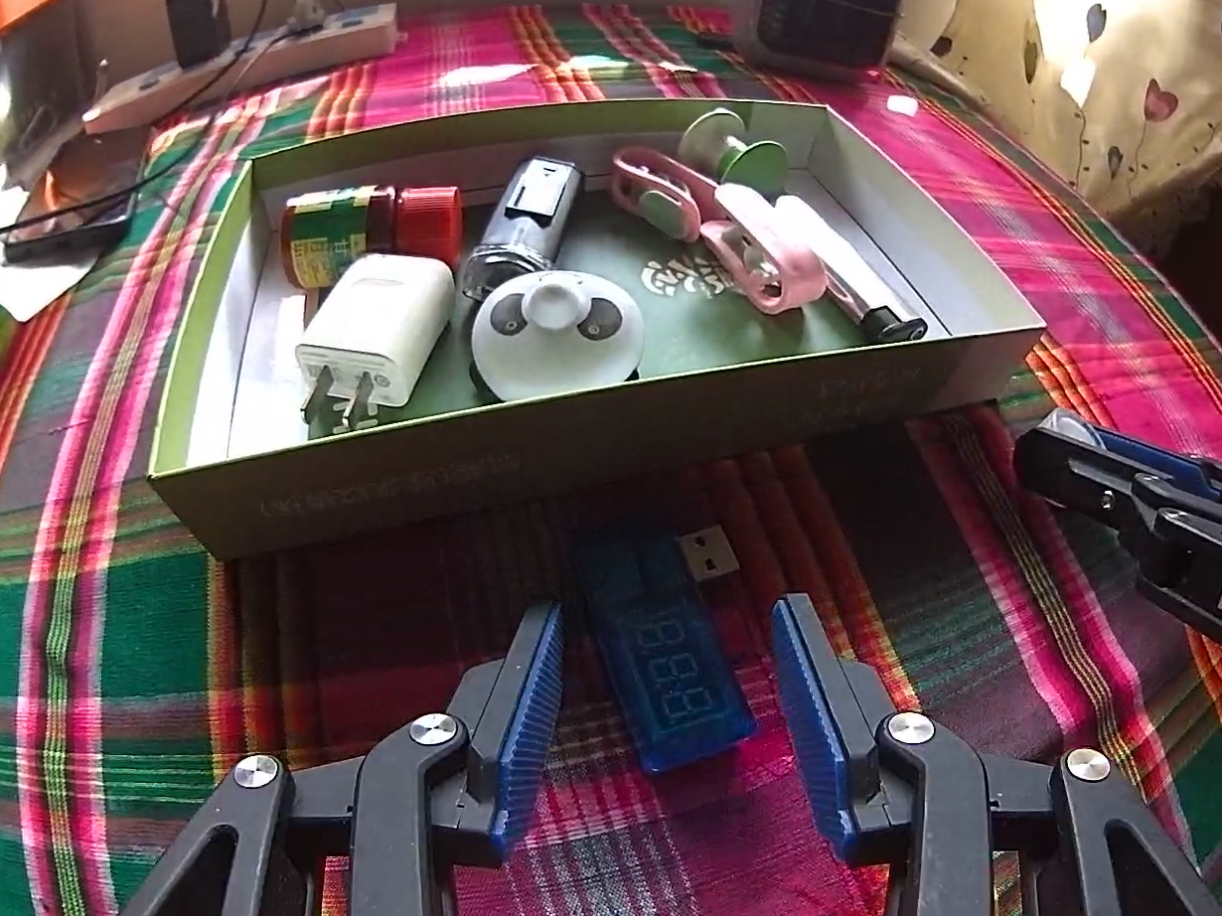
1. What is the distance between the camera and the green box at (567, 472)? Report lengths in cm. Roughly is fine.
14 centimeters
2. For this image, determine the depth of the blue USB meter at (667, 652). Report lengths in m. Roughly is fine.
0.11 meters
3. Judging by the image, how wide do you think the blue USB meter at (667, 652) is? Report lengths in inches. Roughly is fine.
1 inch
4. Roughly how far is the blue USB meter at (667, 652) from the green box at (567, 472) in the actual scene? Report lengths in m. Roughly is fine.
0.05 meters
